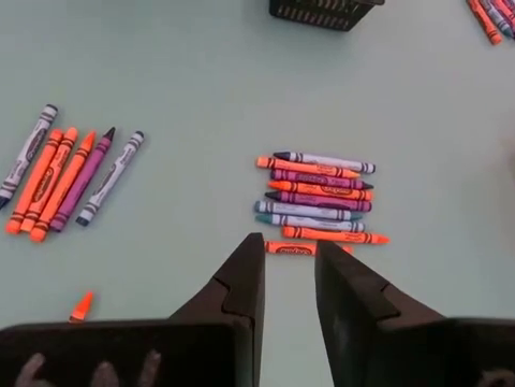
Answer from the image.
### Gripper needs to go left or right to reach the fanned group located at (63,173)?
left

